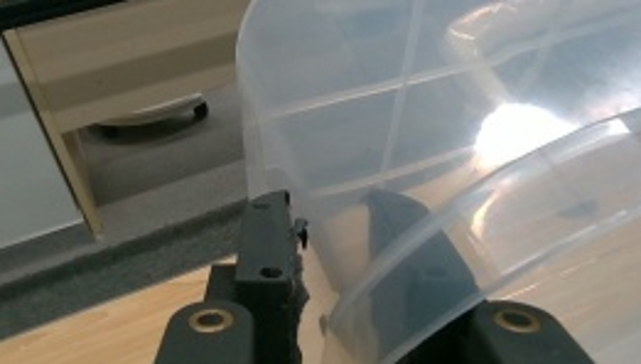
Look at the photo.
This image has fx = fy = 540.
From the camera, how far is the spot at pixel (229,72)?
A: 0.97 m B: 3.05 m C: 1.42 m D: 2.08 m
C: 1.42 m

Along the viewing direction, how far away is the spot at pixel (182,168)?
A: 1.69 m B: 2.97 m C: 5.20 m
A: 1.69 m

I'm trying to figure out if the spot at pixel (15,52) or the spot at pixel (141,281) is closer to the camera. Which?
A: the spot at pixel (15,52) B: the spot at pixel (141,281)
A: the spot at pixel (15,52)

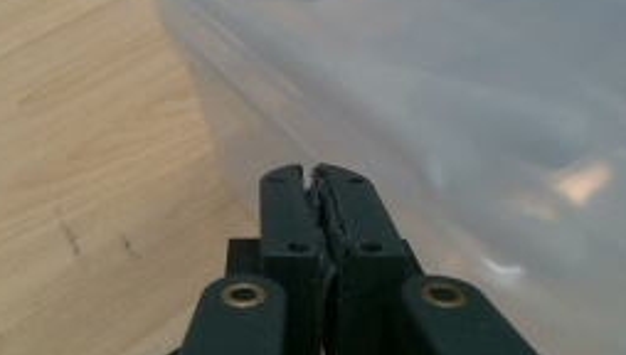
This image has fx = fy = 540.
From the camera, how far is the spot at pixel (129,45)?
A: 0.57 m B: 0.09 m C: 0.31 m D: 0.17 m
C: 0.31 m

Along the viewing direction, how far away is the spot at pixel (80,284)?
A: 0.22 m B: 0.14 m
A: 0.22 m

I'm trying to figure out if the spot at pixel (1,50) or the spot at pixel (368,257) is closer to the camera. Which?
A: the spot at pixel (1,50) B: the spot at pixel (368,257)
B: the spot at pixel (368,257)

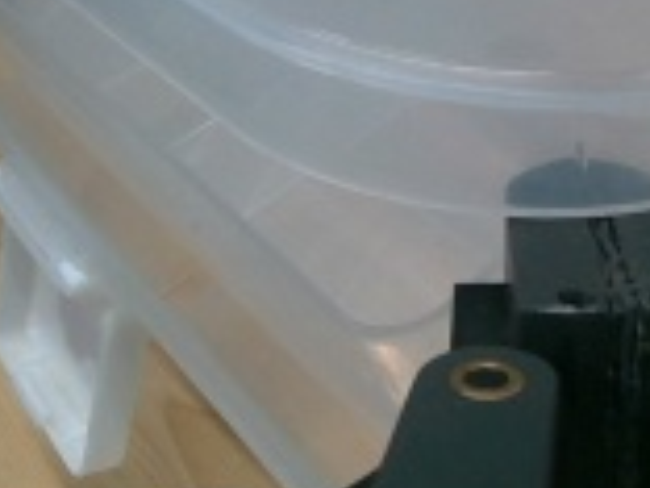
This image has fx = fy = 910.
From the camera, how far is the spot at pixel (147,431)?
A: 0.57 m B: 1.07 m C: 0.16 m D: 0.31 m
D: 0.31 m

Along the viewing direction, how far away is the spot at pixel (535,394)?
A: 0.14 m B: 0.07 m
B: 0.07 m

I'm trying to figure out if the spot at pixel (72,273) or the spot at pixel (160,460) is closer to the camera. Which?
A: the spot at pixel (160,460) B: the spot at pixel (72,273)
B: the spot at pixel (72,273)

